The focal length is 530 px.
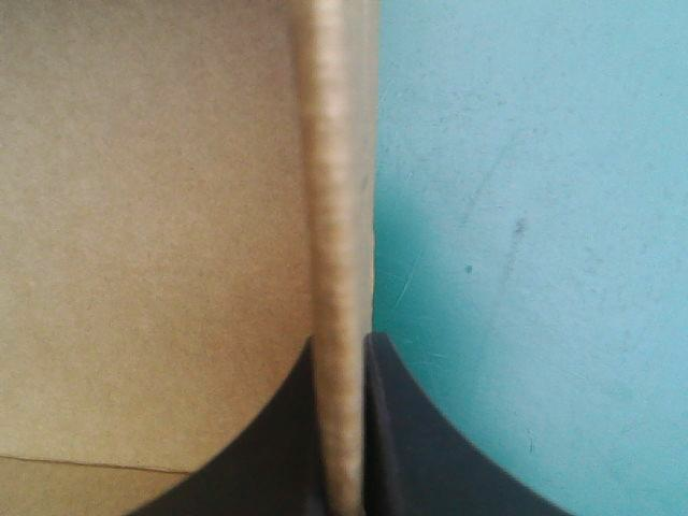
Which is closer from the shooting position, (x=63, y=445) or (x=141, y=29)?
(x=141, y=29)

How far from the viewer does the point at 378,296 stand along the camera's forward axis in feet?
1.060

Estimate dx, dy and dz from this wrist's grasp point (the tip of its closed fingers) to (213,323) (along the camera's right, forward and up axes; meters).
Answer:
(-0.041, 0.040, 0.005)

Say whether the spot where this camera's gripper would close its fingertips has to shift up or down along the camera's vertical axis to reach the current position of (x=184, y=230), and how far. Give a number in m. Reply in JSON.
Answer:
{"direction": "up", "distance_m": 0.033}

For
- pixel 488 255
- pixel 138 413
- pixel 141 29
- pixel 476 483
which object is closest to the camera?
pixel 476 483

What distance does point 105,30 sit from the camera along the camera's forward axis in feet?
0.462

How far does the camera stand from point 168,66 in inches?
5.54

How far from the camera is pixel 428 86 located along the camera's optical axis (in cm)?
32.9

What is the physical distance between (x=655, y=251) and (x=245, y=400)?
24.5 cm

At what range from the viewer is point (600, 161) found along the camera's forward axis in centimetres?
30.9

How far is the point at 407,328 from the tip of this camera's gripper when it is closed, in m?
0.201

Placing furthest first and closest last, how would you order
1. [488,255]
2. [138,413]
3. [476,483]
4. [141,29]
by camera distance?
[488,255]
[138,413]
[141,29]
[476,483]

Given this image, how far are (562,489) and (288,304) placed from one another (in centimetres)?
22.7

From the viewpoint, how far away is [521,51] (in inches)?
12.68

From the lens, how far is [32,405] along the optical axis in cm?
18.1

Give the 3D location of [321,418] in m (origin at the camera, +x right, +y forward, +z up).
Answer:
(-0.003, 0.085, -0.030)

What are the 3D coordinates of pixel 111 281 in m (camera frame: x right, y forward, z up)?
(-0.070, 0.163, -0.015)

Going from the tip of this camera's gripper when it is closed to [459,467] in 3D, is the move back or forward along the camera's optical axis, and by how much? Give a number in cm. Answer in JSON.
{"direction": "back", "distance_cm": 5.2}

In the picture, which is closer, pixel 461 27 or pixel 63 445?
pixel 63 445

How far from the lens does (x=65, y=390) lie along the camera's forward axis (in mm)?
177

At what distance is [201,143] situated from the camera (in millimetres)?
146

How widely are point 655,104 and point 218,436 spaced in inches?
11.46

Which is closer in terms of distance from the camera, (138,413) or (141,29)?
(141,29)

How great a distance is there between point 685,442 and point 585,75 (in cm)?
21.0

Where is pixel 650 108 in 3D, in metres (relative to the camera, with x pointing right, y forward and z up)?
(0.176, 0.306, 0.072)

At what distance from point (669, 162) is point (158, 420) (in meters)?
0.293

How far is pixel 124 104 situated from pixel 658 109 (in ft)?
0.952
